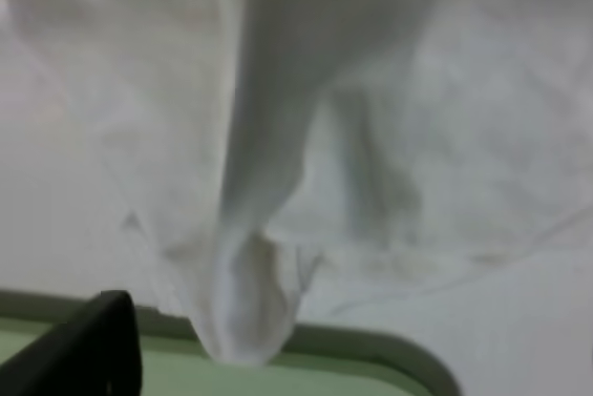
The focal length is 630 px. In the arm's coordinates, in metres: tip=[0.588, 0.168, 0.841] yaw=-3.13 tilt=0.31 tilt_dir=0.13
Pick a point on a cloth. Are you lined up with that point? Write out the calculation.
Cloth: pixel (367, 109)
Where the gripper would land: (433, 157)
Offset right in the image: about -0.020 m
Offset up in the image: about 0.015 m
Image right, in the arm's axes = (cos(yaw), sin(yaw)) = (cos(-3.13), sin(-3.13)) = (-1.000, -0.012)
Image up, in the arm's axes = (-sin(yaw), cos(yaw)) = (0.012, -1.000)
Move = offset right * image right + offset up * image up = -0.020 * (-1.000, -0.012) + 0.015 * (0.012, -1.000) = (0.020, -0.015) m
Goal = tip + move = (0.588, 0.168) + (0.020, -0.015) = (0.608, 0.153) m
Length of the move = sqrt(0.020^2 + (-0.015)^2) = 0.025 m
Lined up (within 0.02 m)? 0.025 >= 0.02, so no
